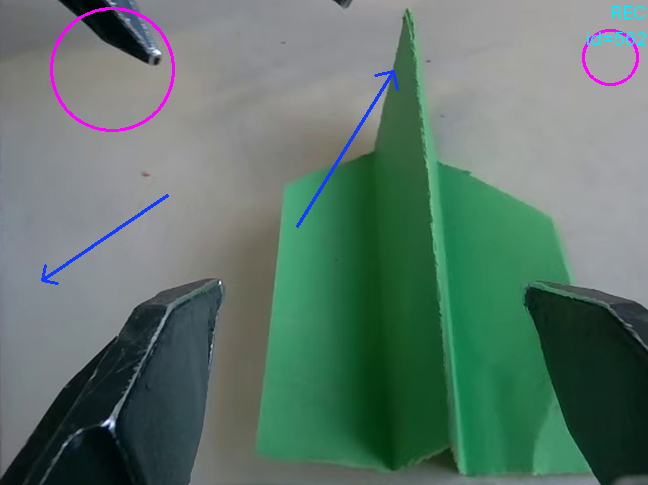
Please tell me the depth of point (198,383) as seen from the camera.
Around 8.7 cm
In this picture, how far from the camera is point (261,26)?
Around 22.6 cm
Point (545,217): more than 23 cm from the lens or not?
No
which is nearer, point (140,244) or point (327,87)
Point (140,244)
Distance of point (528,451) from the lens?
Around 10.2 cm
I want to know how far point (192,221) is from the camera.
Around 16.2 cm
